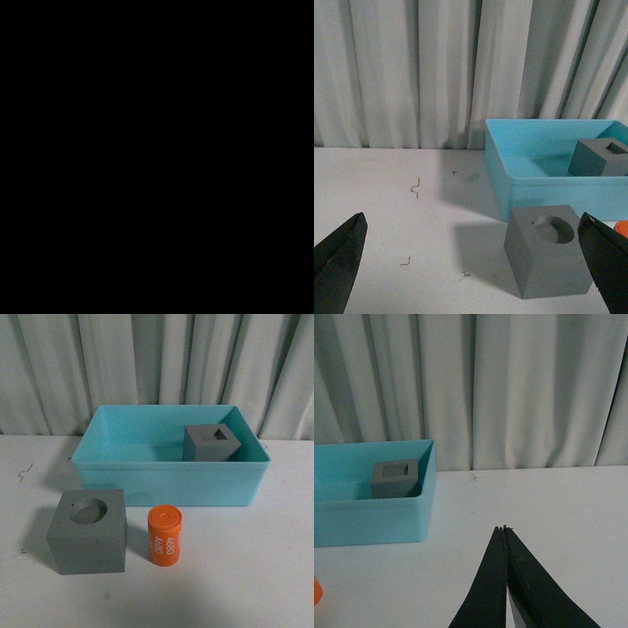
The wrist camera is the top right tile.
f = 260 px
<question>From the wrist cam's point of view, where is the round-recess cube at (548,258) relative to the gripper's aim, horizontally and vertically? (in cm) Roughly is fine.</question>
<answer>right: 11cm, then down: 18cm</answer>
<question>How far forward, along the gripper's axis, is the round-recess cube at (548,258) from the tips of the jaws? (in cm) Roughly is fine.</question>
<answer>13cm</answer>
